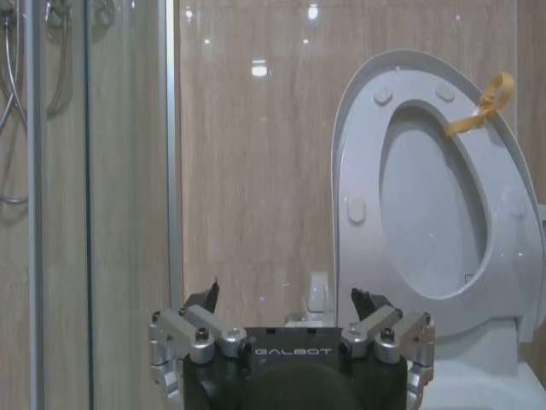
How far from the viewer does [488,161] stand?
532 millimetres

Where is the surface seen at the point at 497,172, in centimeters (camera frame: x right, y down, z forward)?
(43.0, -5.3, 52.4)

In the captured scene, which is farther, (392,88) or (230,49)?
(230,49)

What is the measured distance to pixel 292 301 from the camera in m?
0.835

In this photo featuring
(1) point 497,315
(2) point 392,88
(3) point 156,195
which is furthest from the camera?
(3) point 156,195

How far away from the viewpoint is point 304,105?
2.840 ft

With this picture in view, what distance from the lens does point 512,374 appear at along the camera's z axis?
47.0cm

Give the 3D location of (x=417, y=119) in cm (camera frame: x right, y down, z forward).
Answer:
(31.2, -14.7, 59.5)

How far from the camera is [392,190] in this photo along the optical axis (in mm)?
573

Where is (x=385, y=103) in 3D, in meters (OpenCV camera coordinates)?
(0.233, -0.166, 0.575)

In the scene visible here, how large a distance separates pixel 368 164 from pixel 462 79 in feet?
0.916

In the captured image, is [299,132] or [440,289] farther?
[299,132]

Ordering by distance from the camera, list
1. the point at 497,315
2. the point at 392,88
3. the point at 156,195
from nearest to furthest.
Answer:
the point at 497,315 < the point at 392,88 < the point at 156,195

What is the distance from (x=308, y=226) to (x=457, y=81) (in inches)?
18.28

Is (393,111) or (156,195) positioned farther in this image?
(156,195)

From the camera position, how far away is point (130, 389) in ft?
2.059

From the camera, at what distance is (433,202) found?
571 millimetres

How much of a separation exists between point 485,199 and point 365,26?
57.0cm

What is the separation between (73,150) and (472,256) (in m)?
1.023

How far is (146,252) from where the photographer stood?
0.716 metres

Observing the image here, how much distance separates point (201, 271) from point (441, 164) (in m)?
0.653

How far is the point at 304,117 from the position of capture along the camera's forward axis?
0.865 m

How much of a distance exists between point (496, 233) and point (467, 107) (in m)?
0.202
